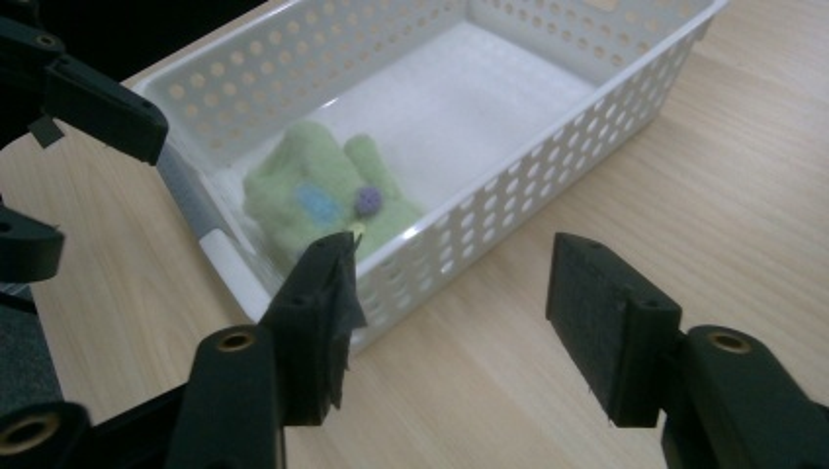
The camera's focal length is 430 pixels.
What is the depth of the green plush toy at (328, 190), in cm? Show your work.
True size ≈ 8.1 cm
Edges: (264, 232), (381, 156)
Size in the image = √((381 - 264)² + (232 - 156)²) = 140 px
Depth = focal length × true size / size in the image = 430 × 8.1 / 140 = 24.9 cm
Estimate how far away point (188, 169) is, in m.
0.225
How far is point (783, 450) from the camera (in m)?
0.048
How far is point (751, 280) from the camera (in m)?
0.221
